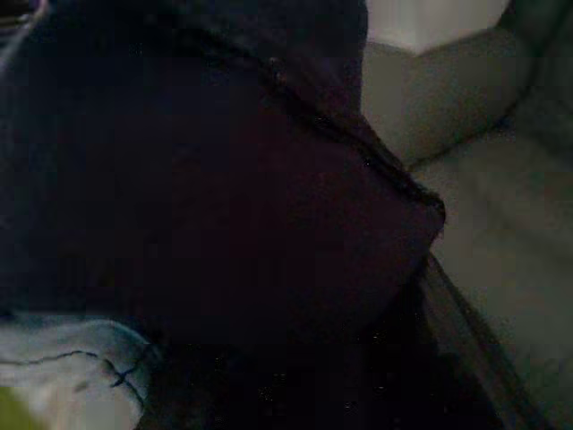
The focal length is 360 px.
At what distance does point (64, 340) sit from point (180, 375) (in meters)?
0.028

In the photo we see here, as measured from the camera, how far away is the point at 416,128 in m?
0.537

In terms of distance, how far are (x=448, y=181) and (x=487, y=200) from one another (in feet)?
0.204

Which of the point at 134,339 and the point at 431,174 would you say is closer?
the point at 134,339

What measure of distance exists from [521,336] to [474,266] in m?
0.093

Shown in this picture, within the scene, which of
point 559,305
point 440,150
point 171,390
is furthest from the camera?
point 440,150

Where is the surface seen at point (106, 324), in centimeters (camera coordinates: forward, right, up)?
(6.8, -3.4, -2.1)

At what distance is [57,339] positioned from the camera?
0.073 meters

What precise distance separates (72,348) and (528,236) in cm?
57.5

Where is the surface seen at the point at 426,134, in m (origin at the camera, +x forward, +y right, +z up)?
(0.552, 0.214, 0.116)

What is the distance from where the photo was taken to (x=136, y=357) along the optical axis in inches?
2.75

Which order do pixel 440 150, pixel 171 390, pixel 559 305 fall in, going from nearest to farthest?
1. pixel 171 390
2. pixel 559 305
3. pixel 440 150

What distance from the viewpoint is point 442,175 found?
561mm

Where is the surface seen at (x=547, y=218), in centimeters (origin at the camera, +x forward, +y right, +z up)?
(52.8, 38.2, -1.1)

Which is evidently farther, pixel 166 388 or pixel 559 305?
pixel 559 305

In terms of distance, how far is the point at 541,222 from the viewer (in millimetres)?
522

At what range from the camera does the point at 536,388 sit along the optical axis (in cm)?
41.3

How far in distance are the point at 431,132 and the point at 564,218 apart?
8.93 inches

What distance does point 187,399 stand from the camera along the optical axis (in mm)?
61

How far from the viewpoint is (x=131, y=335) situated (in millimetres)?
68

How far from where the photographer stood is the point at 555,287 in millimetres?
447
